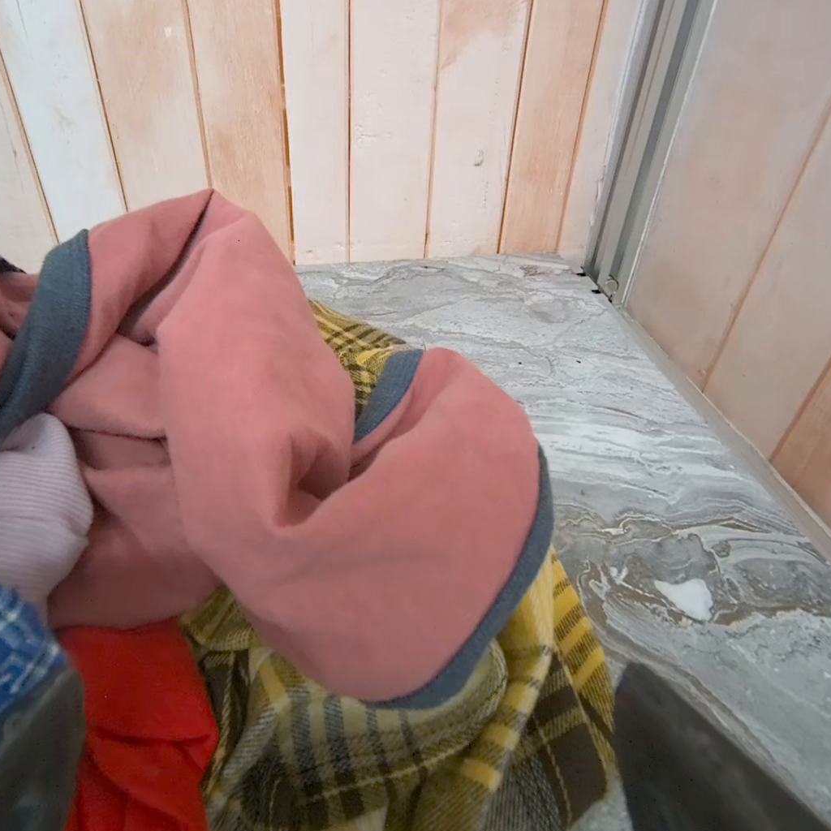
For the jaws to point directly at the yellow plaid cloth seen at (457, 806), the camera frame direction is down.
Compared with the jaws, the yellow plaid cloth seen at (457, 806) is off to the right.
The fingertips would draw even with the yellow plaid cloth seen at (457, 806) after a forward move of 1.6 cm.
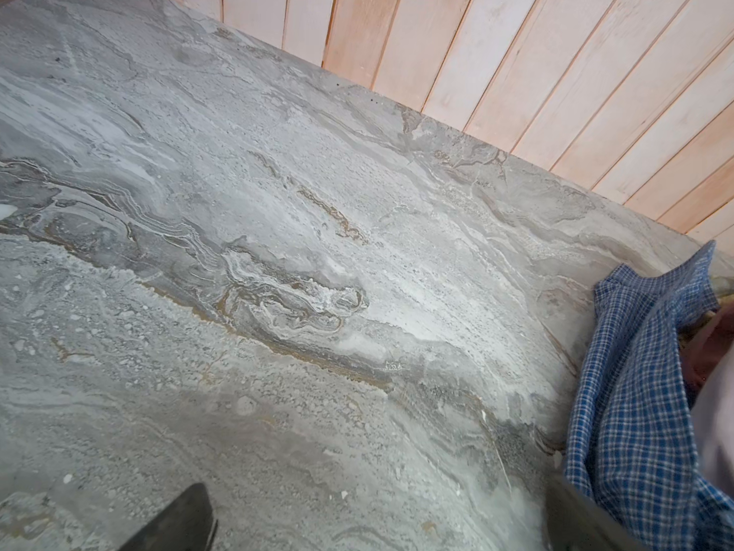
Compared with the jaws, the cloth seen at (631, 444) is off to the right.
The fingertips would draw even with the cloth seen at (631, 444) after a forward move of 8.4 cm.
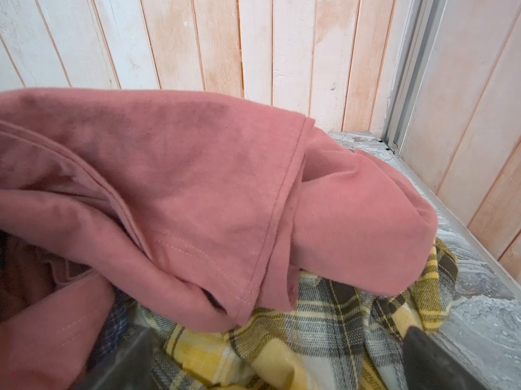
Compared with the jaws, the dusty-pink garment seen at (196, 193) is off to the left.
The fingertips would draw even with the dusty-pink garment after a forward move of 5.4 cm.
